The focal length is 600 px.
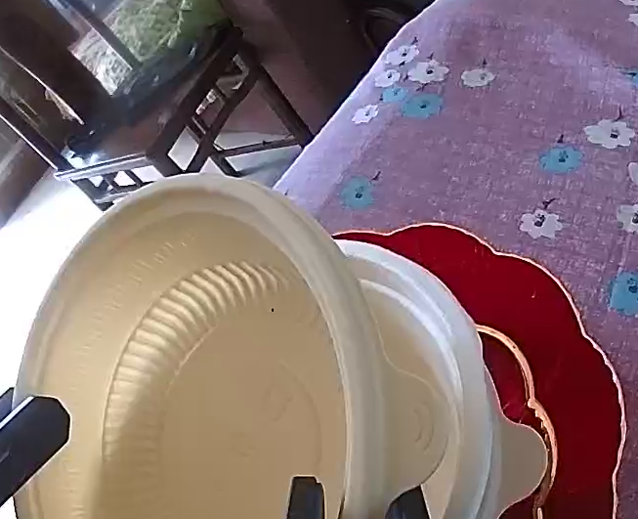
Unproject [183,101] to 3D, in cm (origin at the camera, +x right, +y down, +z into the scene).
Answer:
(-29.9, -35.4, 127.5)

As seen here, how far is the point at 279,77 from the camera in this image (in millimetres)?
1519

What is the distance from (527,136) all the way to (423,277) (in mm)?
194

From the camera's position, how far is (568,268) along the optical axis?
26.0 cm

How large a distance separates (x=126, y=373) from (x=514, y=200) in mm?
207

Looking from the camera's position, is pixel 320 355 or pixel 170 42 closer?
pixel 320 355

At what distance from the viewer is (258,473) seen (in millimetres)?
174

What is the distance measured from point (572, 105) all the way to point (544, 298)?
16.7 centimetres

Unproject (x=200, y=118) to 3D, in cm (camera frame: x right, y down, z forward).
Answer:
(-26.8, -32.3, 132.4)

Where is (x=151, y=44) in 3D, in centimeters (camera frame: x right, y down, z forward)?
(-47.0, -61.6, 158.0)

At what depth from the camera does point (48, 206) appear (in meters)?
2.556

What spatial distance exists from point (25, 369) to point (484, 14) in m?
0.372

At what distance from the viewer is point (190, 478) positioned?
18.1cm

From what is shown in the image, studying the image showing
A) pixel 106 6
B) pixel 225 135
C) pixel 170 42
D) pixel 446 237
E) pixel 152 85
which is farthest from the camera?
pixel 106 6

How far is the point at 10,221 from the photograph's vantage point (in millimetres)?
2740

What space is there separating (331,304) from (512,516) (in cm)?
11.6

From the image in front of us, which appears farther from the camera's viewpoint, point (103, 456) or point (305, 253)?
point (103, 456)

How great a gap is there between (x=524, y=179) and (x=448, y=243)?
92mm

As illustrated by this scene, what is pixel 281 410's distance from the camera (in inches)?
6.91

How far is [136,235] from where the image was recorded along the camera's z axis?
0.185 m

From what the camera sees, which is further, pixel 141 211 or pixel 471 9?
pixel 471 9

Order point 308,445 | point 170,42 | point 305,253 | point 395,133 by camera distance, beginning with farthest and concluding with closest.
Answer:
point 170,42, point 395,133, point 308,445, point 305,253

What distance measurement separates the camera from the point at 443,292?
16.1 cm
